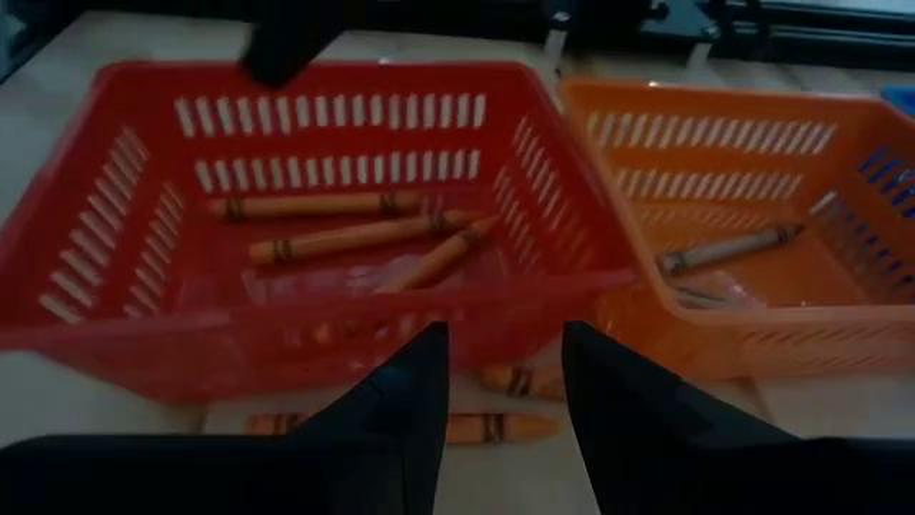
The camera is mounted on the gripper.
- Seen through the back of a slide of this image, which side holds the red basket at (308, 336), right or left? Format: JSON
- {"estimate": "right"}
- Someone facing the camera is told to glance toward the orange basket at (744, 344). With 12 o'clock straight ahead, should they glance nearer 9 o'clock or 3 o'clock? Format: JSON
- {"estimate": "9 o'clock"}
